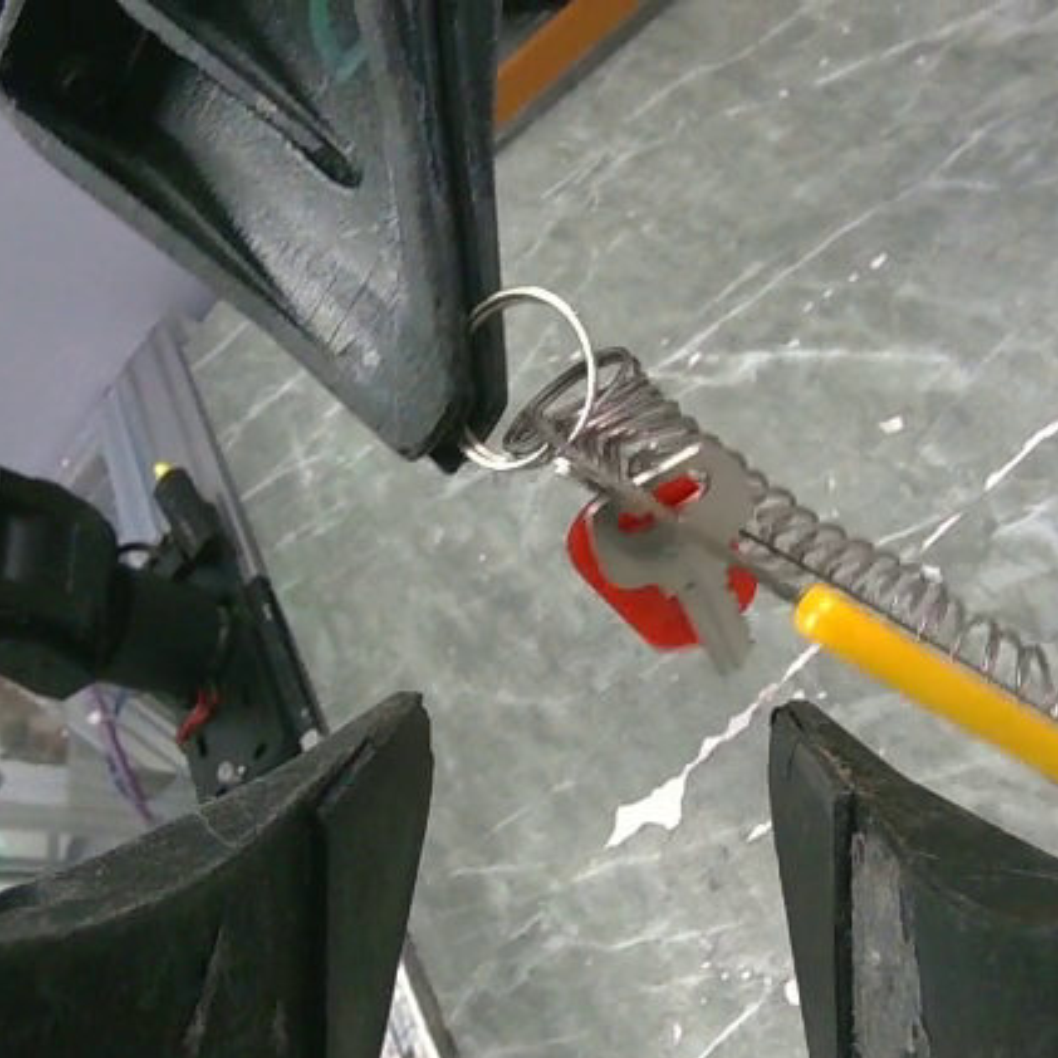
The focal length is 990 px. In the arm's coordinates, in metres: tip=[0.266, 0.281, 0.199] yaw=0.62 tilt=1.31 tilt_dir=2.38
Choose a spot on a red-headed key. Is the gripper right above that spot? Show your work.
Red-headed key: at (657, 574)
Where the gripper would land: (982, 839)
Gap right in the image ≈ 0.013 m (measured in the arm's xy plane; from this camera angle, the point appears left of the landing spot)
Gap up in the image ≈ 0.015 m
Image right, in the arm's axes = (cos(yaw), sin(yaw)) = (cos(0.62), sin(0.62)) = (0.814, 0.581)
Image up, in the arm's axes = (-sin(yaw), cos(yaw)) = (-0.581, 0.814)
Move = gap right · image right + gap up · image up = 0.013 · (0.814, 0.581) + 0.015 · (-0.581, 0.814) = (0.002, 0.020) m
Target = tip + move = (0.266, 0.281) + (0.002, 0.020) = (0.268, 0.301) m
Distance to move = √(0.002² + 0.020²) = 0.02010 m
Lined up (within 0.02 m)? 0.02010 ≥ 0.02, so no
